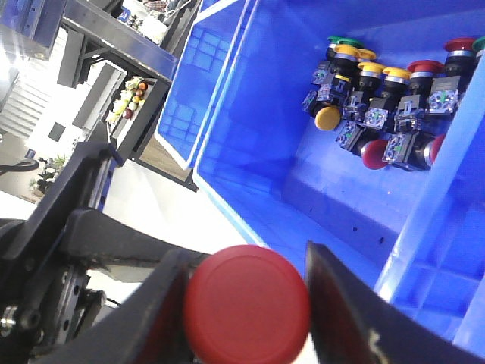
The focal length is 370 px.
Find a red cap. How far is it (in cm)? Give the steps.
Position in the image: (246, 309)
Edges: (185, 304), (309, 304)
Size in the image = 309 - 185 = 124 px
Actual size ≈ 3.3 cm
Distance from the camera = focal length × actual size / size in the image = 370 × 3.3 / 124 = 9.8 cm
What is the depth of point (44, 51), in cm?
82.4
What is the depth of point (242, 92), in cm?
57.9
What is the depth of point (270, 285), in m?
0.100
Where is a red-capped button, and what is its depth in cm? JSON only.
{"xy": [464, 43], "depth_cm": 36.6}
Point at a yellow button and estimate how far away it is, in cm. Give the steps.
Position in the image: (327, 117)
Edges: (328, 107), (328, 130)
Size in the image = 130 - 107 = 23 px
Actual size ≈ 3.5 cm
Distance from the camera = focal length × actual size / size in the image = 370 × 3.5 / 23 = 56.3 cm
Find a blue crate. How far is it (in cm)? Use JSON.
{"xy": [208, 54], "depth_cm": 98.8}
